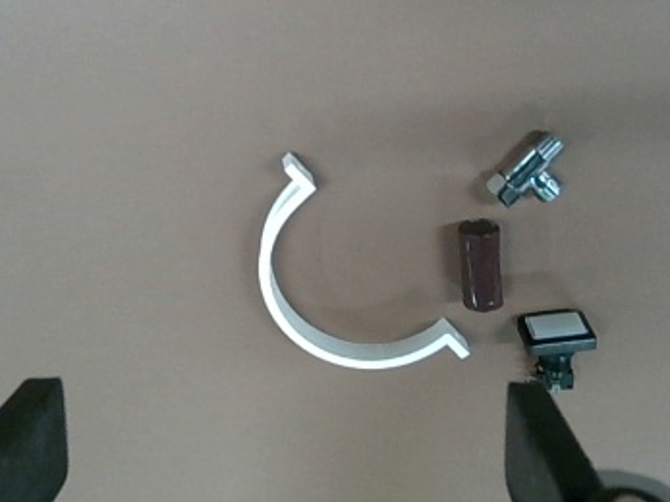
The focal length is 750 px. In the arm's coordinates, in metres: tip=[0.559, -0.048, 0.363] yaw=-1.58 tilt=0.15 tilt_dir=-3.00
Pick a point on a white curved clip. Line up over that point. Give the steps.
White curved clip: at (371, 356)
Spot straight below the gripper: (305, 108)
Offset right in the image ≈ 0.045 m
Offset up in the image ≈ -0.189 m
Image right, in the arm's axes = (cos(yaw), sin(yaw)) = (cos(-1.58), sin(-1.58)) = (-0.009, -1.000)
Image up, in the arm's axes = (-sin(yaw), cos(yaw)) = (1.000, -0.009)
Move = offset right × image right + offset up × image up = 0.045 × (-0.009, -1.000) + (-0.189) × (1.000, -0.009) = (-0.189, -0.043) m
Target = tip + move = (0.559, -0.048) + (-0.189, -0.043) = (0.370, -0.091) m
Length of the move = √((-0.189)² + (-0.043)²) = 0.194 m
Already lined up (within 0.02 m)? 0.194 ≥ 0.02, so no
